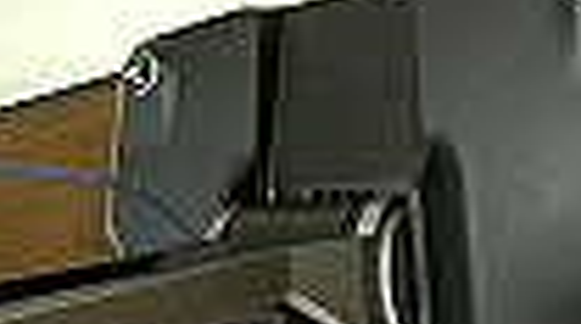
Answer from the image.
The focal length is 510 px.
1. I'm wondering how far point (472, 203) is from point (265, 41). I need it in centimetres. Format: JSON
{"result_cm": 30.6}
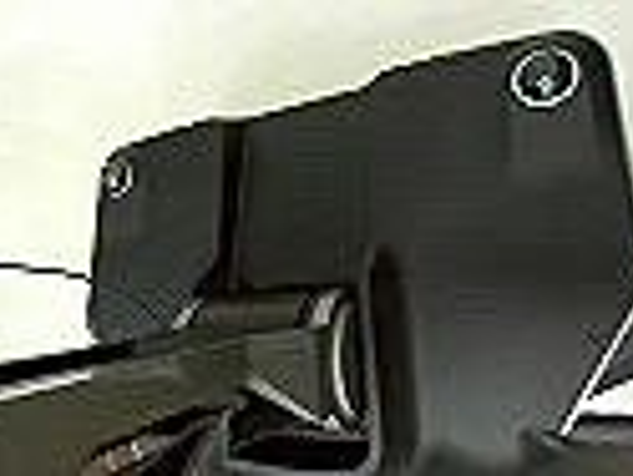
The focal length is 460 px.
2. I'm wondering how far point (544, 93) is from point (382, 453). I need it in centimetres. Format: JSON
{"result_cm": 34.6}
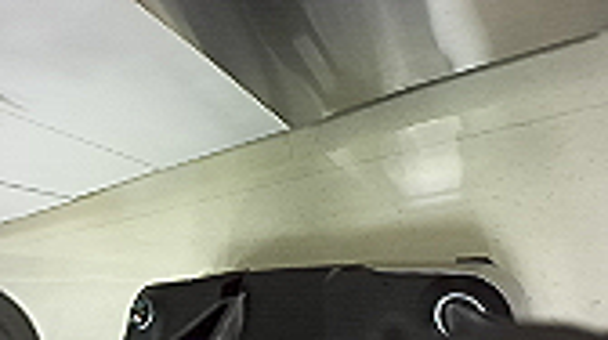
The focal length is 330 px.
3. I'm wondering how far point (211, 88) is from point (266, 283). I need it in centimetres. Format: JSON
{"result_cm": 38.9}
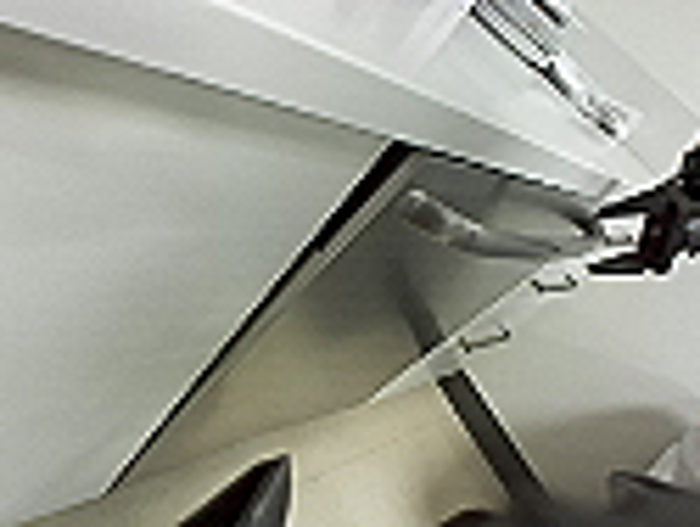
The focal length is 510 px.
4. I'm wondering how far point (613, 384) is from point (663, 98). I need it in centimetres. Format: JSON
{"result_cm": 72.8}
